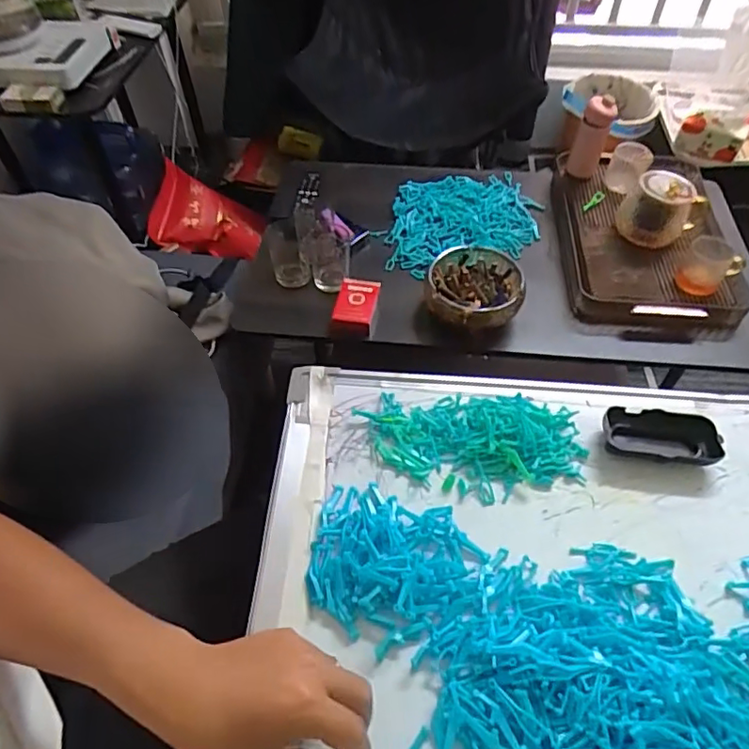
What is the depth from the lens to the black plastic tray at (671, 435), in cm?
57.2
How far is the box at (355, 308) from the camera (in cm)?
84.0
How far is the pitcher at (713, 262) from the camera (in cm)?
82.0
